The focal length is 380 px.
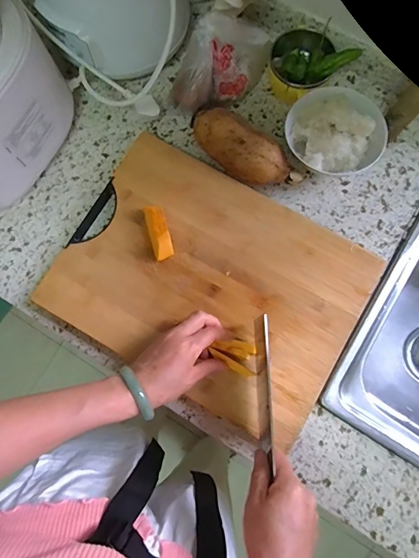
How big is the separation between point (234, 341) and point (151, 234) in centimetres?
18.0

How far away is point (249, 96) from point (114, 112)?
8.42 inches

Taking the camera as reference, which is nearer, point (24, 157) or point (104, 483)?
point (104, 483)

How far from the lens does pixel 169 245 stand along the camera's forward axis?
51.0cm

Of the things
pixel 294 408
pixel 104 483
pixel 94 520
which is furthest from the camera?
pixel 294 408

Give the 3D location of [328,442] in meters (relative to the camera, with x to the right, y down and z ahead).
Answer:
(0.158, 0.217, 0.501)

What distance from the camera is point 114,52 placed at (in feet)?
1.73

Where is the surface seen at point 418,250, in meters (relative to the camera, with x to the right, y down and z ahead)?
(0.303, -0.041, 0.548)

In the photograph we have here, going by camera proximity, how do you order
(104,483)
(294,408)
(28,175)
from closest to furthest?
(104,483)
(294,408)
(28,175)

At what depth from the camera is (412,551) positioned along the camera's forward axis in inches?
18.76

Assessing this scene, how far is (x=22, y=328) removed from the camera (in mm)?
1351

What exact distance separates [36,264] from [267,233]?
336mm

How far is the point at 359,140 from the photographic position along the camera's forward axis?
525 millimetres

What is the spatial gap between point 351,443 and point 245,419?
148 mm

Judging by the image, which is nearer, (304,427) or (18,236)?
(304,427)

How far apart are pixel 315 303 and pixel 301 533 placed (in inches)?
10.40

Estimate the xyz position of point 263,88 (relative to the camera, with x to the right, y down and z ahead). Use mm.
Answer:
(84, -301, 595)

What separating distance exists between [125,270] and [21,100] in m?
0.24

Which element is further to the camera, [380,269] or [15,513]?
[380,269]

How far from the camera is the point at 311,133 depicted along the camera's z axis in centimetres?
52.5

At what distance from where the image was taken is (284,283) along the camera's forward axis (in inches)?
20.28

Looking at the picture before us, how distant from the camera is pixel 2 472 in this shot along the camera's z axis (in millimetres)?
340

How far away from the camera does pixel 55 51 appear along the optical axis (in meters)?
0.59
